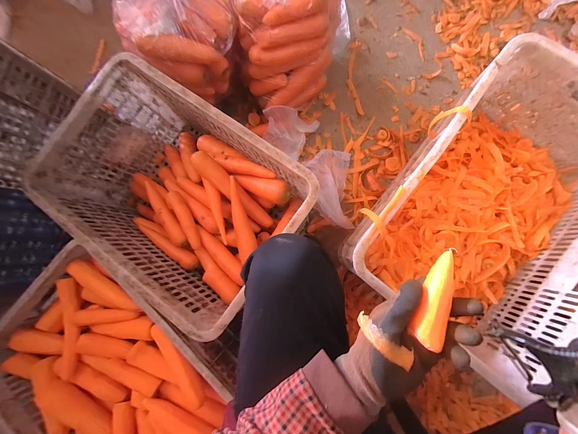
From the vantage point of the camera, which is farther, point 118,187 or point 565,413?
point 118,187

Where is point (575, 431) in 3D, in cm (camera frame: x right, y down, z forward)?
(23.1, 17.2, 19.5)

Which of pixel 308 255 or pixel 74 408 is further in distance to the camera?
pixel 74 408

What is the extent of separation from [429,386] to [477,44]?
939mm

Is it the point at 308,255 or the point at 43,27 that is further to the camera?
the point at 43,27

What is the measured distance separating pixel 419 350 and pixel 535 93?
57.2 centimetres

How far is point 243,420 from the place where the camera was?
0.285 metres

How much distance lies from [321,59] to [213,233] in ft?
1.609

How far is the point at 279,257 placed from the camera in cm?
29.5

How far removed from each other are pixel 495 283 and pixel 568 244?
145 mm

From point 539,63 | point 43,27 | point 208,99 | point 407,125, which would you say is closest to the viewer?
point 539,63

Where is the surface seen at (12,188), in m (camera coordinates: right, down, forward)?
(-0.579, -0.059, 0.508)

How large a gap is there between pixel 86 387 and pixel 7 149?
0.521 meters

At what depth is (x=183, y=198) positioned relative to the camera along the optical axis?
588 mm

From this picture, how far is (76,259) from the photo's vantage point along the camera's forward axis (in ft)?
1.611

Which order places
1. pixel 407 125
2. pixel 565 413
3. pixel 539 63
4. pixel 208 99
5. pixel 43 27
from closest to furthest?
pixel 565 413, pixel 539 63, pixel 208 99, pixel 407 125, pixel 43 27

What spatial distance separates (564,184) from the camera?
581 millimetres

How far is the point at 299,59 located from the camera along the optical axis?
0.556 metres

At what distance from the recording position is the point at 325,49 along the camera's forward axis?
1.858 feet

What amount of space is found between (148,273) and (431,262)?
1.920 feet

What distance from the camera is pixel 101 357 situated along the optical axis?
479 mm

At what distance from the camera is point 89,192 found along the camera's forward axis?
0.588m

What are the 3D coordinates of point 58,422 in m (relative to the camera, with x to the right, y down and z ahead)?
(-0.439, 0.389, 0.461)
